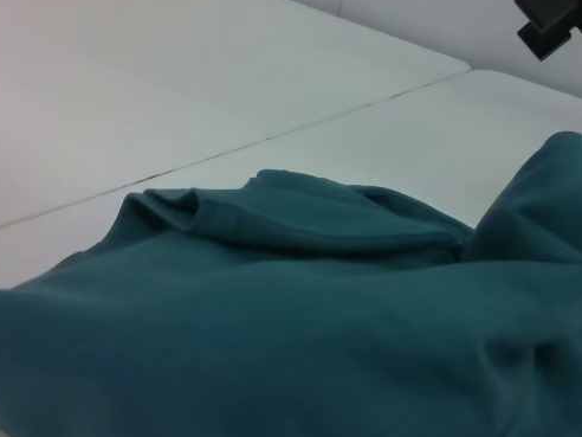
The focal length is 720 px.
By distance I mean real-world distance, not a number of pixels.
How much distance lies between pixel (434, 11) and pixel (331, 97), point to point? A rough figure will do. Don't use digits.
Twenty-six centimetres.
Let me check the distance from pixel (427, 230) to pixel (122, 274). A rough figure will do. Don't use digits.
Fourteen centimetres.
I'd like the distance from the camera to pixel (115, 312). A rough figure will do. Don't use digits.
Twenty-one centimetres.
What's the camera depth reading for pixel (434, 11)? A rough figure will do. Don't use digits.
Eighty-one centimetres.
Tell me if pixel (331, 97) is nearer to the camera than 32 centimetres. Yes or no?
No.
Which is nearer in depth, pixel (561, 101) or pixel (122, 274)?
Pixel (122, 274).
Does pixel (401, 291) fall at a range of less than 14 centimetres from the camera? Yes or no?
No.
